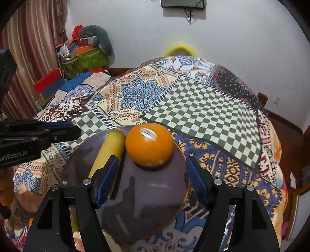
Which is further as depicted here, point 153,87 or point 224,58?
point 224,58

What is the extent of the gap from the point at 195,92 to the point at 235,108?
11.6cm

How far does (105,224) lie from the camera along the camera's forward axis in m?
0.107

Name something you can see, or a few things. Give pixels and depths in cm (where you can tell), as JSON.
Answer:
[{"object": "plate", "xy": [147, 196], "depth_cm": 13.7}, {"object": "patchwork quilt", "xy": [203, 108], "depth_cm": 25.8}, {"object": "white wall", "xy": [223, 35]}, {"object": "yellow-green stick", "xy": [108, 153]}]

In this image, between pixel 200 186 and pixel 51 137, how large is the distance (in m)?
0.143

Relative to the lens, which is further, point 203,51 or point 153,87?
point 203,51

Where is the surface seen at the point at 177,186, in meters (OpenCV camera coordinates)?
(0.033, 0.073, 0.135)

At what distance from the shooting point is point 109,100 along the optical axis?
0.279 meters

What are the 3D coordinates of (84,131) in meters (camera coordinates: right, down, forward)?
(-0.143, 0.006, 0.228)

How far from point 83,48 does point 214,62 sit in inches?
57.37

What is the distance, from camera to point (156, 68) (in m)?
0.353

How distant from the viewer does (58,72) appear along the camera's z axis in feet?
2.367

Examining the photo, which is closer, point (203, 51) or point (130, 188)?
point (130, 188)

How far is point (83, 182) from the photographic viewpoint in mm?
69

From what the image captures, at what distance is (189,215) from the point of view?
11.3 centimetres

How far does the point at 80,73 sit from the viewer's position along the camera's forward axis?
1160 mm

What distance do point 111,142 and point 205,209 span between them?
16.2 centimetres

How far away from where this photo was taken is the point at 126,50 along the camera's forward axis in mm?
1216
